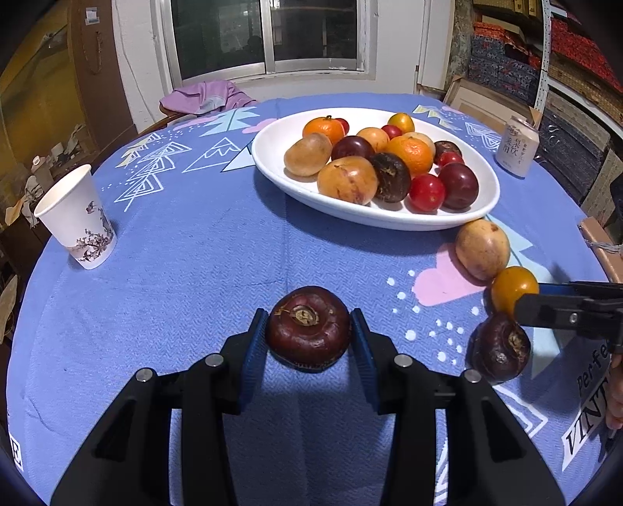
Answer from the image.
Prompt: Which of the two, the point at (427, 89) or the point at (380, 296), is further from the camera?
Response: the point at (427, 89)

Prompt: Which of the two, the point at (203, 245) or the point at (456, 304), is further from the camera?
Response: the point at (203, 245)

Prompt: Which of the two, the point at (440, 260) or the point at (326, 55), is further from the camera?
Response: the point at (326, 55)

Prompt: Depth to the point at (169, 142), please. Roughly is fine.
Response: 35 cm

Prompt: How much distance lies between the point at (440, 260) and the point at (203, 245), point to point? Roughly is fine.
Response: 18 cm

